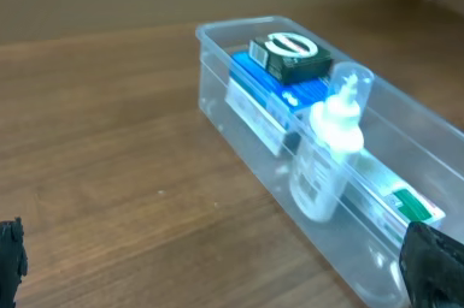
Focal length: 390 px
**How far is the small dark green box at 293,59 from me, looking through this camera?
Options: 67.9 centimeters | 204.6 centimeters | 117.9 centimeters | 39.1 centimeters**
39.1 centimeters

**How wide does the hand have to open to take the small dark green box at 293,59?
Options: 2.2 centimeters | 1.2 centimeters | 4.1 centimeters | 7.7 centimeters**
7.7 centimeters

